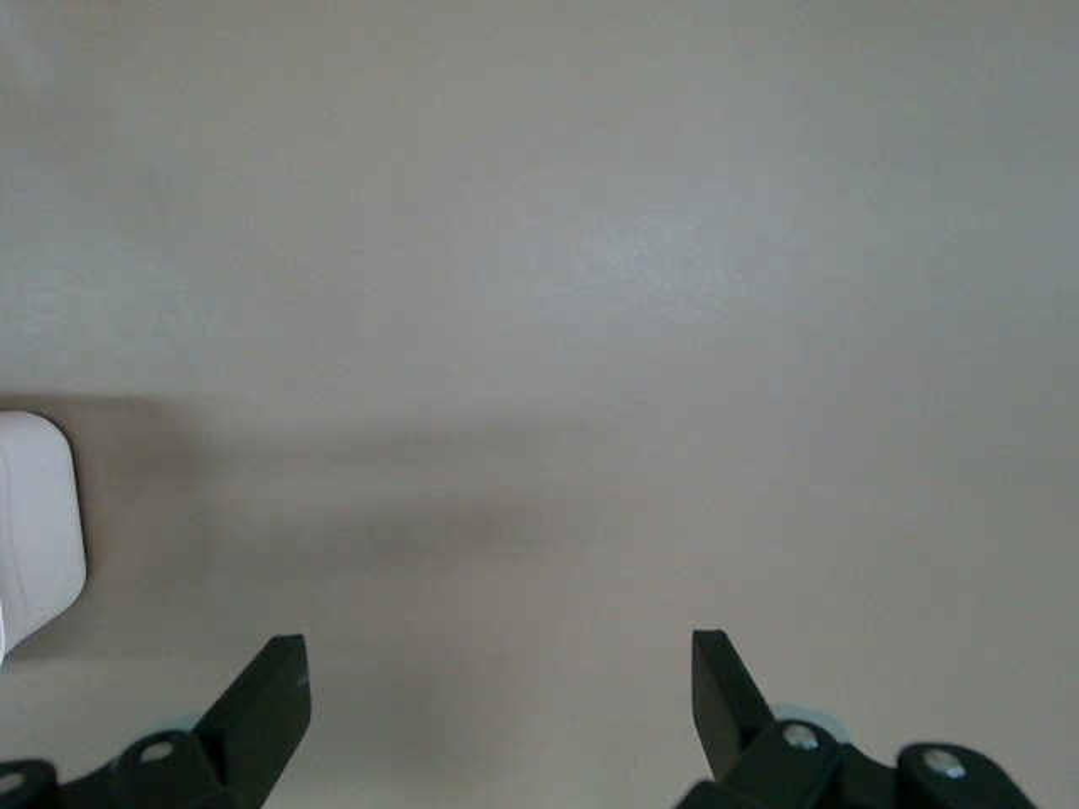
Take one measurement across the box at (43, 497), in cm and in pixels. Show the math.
Actual span ≈ 18.2 cm
Opposite edges: (43, 418), (43, 626)
Apparent span = 626 - 418 = 208 px
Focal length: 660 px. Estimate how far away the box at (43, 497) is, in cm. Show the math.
Distance from the camera = focal length × actual span / apparent span = 660 × 18.2 / 208 = 57.8 cm
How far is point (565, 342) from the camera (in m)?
0.60
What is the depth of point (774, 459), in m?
0.61
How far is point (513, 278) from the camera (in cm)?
59.2
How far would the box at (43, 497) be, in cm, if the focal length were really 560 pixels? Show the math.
Distance from the camera = focal length × actual span / apparent span = 560 × 18.2 / 208 = 49.0 cm
